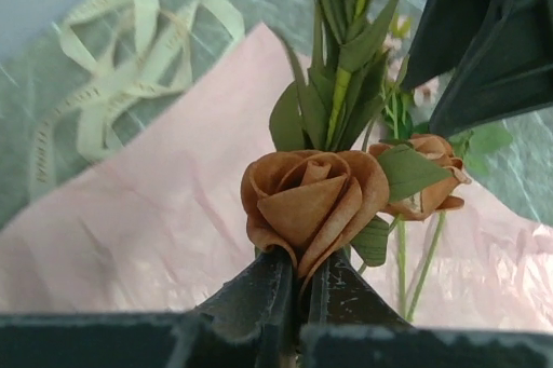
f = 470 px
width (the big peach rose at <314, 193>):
1.3 inches
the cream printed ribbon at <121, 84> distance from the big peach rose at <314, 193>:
16.7 inches
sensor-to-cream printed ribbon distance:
18.2 inches
